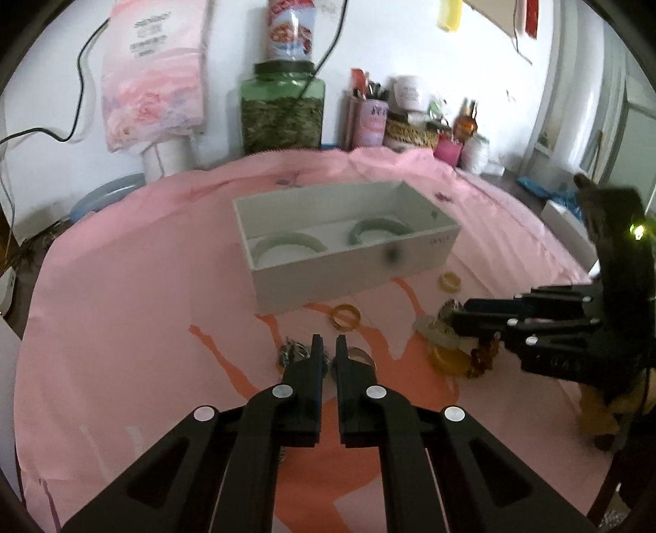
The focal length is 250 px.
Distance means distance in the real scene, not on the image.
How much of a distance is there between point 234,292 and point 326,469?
14.2cm

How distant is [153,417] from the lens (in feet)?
0.364

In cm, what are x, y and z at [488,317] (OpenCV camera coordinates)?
(10.7, 2.7, 14.4)

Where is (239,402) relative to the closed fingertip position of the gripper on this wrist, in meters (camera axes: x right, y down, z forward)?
(-0.053, 0.039, 0.000)

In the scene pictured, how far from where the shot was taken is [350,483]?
10.3 cm

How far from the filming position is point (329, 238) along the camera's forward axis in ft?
0.800

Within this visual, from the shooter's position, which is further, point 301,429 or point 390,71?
point 390,71

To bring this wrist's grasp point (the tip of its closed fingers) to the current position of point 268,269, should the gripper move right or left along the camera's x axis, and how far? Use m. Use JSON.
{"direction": "left", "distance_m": 0.036}

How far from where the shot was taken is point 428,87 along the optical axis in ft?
1.103

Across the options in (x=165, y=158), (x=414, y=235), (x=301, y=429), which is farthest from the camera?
(x=165, y=158)

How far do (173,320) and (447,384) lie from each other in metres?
0.203

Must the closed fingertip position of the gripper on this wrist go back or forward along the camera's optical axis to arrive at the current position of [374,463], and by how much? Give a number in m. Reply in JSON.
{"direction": "back", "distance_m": 0.019}

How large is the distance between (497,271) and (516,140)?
2.438ft

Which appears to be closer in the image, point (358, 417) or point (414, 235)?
point (358, 417)

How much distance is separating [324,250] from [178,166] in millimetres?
229

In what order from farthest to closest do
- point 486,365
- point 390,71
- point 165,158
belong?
point 390,71
point 165,158
point 486,365

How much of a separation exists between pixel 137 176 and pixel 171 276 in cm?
25.2

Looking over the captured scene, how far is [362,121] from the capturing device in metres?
0.355

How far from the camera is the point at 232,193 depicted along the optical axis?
0.269 meters

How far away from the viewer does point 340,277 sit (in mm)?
182

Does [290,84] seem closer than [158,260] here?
No

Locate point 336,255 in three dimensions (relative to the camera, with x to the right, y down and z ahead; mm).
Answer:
(5, -15, 163)

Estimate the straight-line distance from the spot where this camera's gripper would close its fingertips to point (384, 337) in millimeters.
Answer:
59

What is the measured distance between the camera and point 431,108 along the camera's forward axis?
1.317 ft

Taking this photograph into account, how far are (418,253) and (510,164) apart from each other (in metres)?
0.834

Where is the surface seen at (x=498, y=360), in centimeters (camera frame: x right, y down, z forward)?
(13.6, 6.6, 16.1)

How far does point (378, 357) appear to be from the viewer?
6.37 inches
